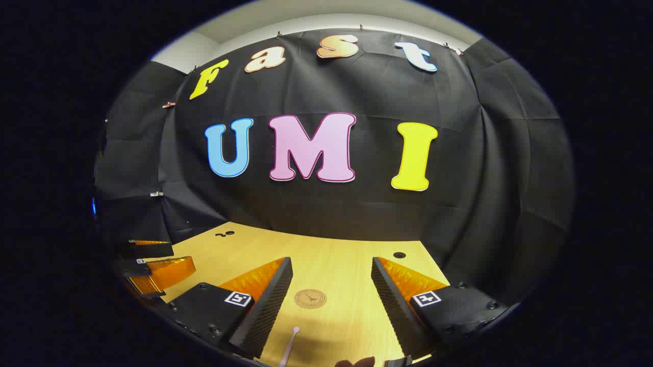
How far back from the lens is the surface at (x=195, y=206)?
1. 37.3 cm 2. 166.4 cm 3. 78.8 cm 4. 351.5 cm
3

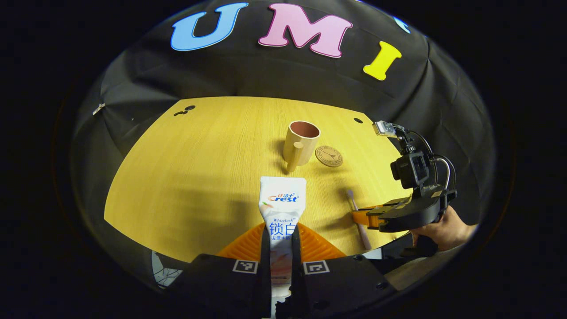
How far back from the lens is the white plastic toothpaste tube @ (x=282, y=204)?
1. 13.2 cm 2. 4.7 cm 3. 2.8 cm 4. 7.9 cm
1

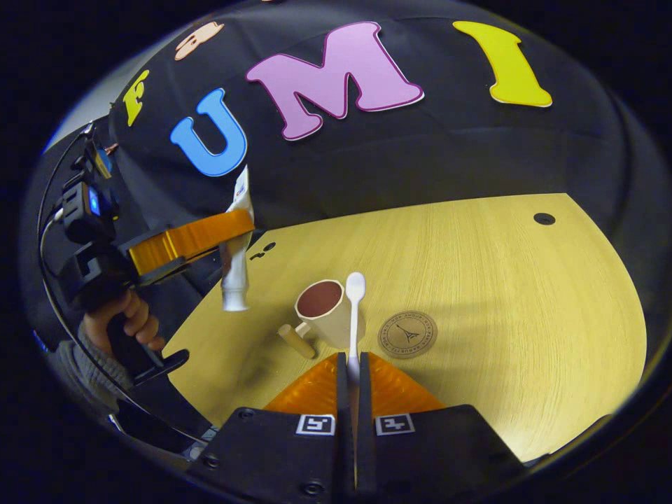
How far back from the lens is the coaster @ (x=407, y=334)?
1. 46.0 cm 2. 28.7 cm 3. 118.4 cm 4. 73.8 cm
2

